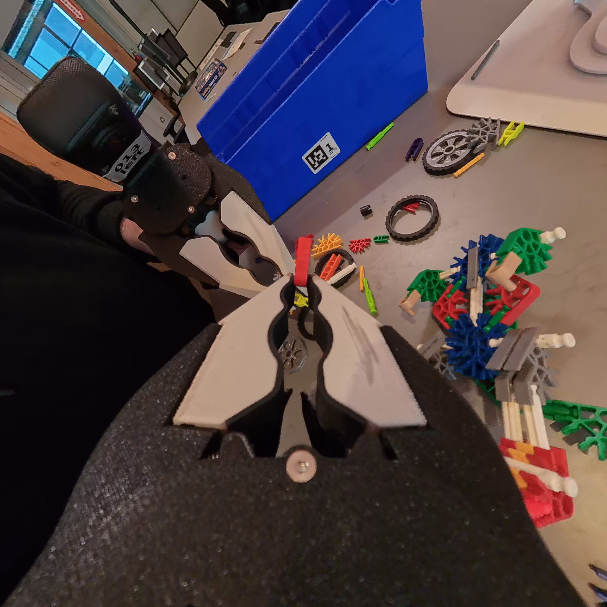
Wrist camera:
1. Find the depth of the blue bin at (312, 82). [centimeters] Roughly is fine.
Along the camera's viewing axis, the blue bin at (312, 82) is 24 centimeters out.
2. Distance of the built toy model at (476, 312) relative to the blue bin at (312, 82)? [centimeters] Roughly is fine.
The blue bin at (312, 82) and the built toy model at (476, 312) are 25 centimeters apart.
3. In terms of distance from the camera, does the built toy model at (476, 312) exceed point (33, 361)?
No
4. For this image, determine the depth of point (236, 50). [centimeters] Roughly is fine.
Point (236, 50) has a depth from the camera of 158 centimeters.
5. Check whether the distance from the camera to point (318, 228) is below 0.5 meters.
Yes
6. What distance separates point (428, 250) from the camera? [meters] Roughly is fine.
Point (428, 250) has a depth from the camera of 0.22 meters.
